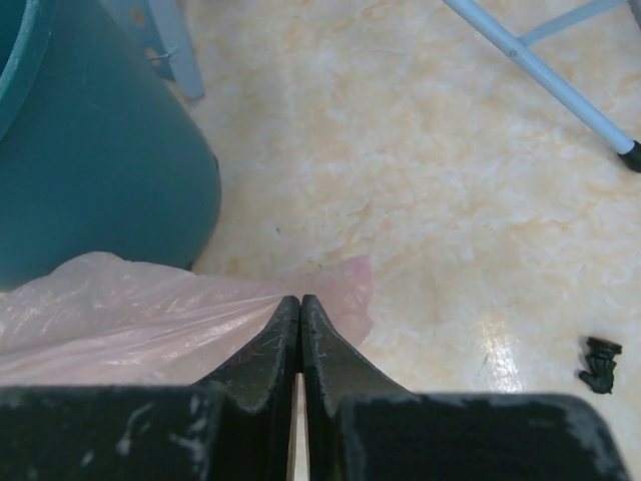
- Work out how far the point at (582, 250) is from the camera's viewpoint. In centimetres, please.
- 37.4 cm
- What's the camera depth reading for the point at (249, 34)? In centimetres, please.
- 49.8 cm
- How far off is the point at (439, 275) from whoever took this picture? In centimetres, please.
- 39.2 cm
- In this picture, how far from the camera is the point at (452, 210)? In centimetres, please.
- 40.4 cm
- Check: the point at (590, 202) nearer than 50 cm to camera?
- Yes
